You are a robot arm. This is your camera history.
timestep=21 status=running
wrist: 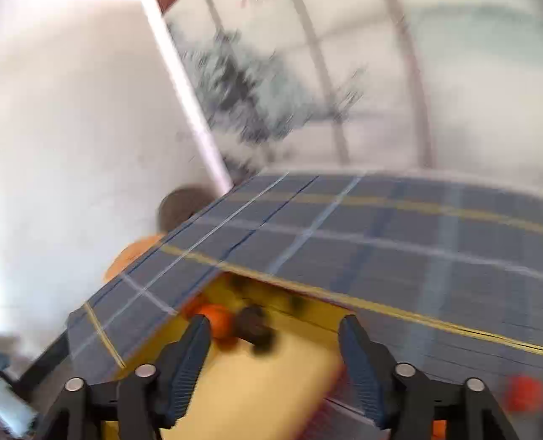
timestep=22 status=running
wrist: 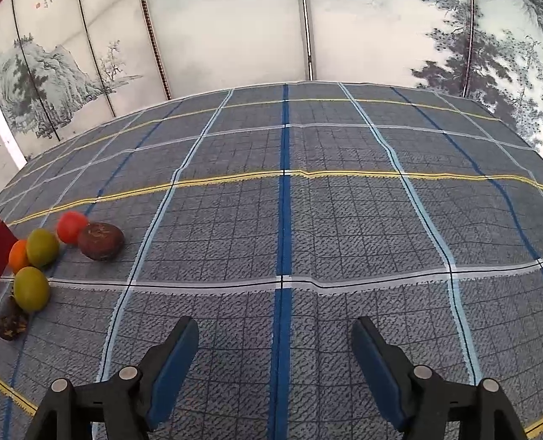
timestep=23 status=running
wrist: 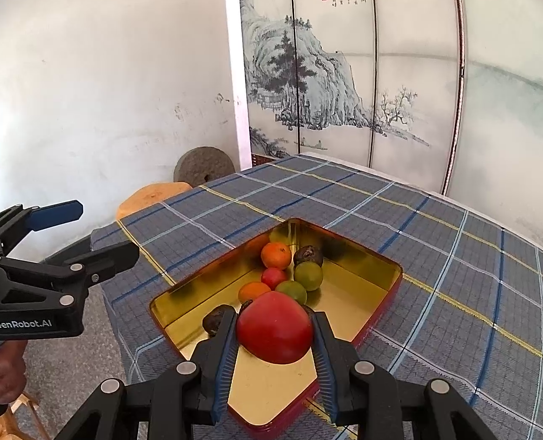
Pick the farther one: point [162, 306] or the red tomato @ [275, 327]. Point [162, 306], it's more distant.
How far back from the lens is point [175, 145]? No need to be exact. That's 162cm.
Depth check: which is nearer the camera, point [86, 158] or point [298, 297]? Point [298, 297] is the nearer one.
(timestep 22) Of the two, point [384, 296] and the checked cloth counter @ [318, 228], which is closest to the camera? Point [384, 296] sits closer.
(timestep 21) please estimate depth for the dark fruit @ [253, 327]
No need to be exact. Somewhere near 25cm.
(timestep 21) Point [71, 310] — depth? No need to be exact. 123cm from the camera.
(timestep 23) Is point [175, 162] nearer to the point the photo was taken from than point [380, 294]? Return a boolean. False
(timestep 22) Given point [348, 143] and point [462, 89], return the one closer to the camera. Point [348, 143] is nearer.
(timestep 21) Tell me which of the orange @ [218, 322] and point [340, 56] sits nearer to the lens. Pretty sure it's the orange @ [218, 322].
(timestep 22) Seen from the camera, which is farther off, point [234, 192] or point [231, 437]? My answer is point [234, 192].
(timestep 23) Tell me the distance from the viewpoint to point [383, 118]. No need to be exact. Its depth is about 106cm.
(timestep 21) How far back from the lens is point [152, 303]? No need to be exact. Somewhere near 36cm.
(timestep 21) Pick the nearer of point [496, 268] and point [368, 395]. Should be point [368, 395].
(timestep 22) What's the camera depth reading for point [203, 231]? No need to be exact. Close to 18cm.
